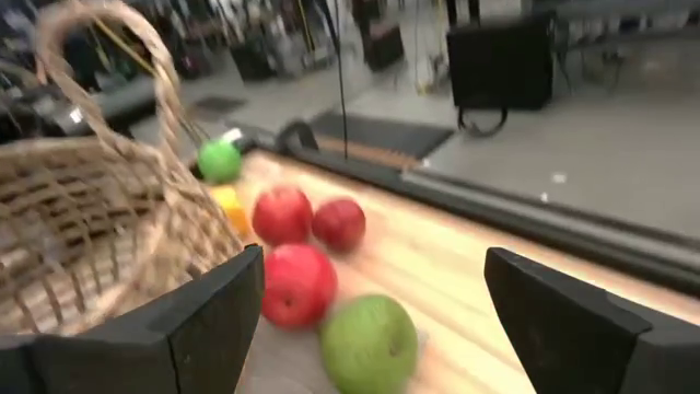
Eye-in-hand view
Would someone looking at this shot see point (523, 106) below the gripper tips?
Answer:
no
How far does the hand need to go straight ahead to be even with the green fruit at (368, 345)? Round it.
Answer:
0.10 meters
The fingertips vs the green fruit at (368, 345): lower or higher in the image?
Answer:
higher
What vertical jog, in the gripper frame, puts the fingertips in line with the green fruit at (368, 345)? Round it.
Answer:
down 0.13 meters
